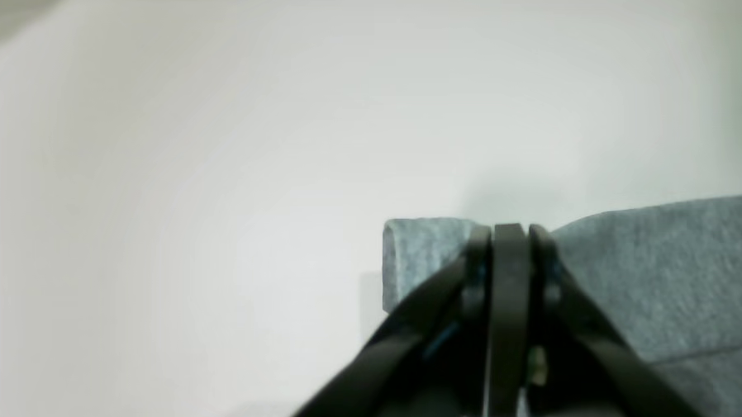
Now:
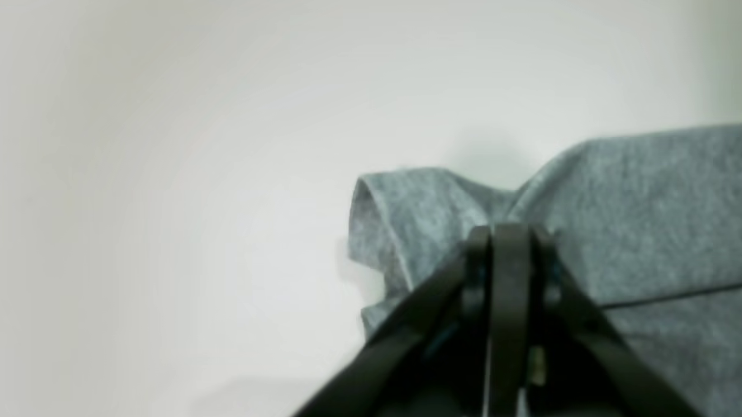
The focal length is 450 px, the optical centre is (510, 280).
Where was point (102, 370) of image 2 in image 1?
[154, 412]
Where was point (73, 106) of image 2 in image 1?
[132, 172]
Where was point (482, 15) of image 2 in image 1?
[500, 82]
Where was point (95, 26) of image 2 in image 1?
[153, 99]
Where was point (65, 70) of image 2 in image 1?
[126, 139]
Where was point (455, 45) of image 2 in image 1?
[476, 111]
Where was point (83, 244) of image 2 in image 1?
[139, 296]
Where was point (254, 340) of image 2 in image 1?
[292, 384]
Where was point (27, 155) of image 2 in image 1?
[91, 216]
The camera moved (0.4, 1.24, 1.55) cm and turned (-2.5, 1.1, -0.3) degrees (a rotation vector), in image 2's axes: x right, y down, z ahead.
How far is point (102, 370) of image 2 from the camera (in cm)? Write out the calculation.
Same point in image 1: (154, 412)
Lens distortion: small
With the camera's turn undone = (154, 412) rotated by (2.5, -1.1, 0.3) degrees = (143, 391)
Parallax in x = 143 - 102 = 41 px
Pixels from centre = 143 - 510 = -367 px
Depth = (focal length * move right - pixels from centre * move ahead) / parallax = (450 * 0.4 - (-367) * 1.55) / 41 = (180 - (-568.85)) / 41 = 748.85 / 41 = 18.3 cm
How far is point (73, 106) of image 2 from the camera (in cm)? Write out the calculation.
Same point in image 1: (132, 172)
Lens distortion: too large to triangulate
Depth ≈ 18.1 cm
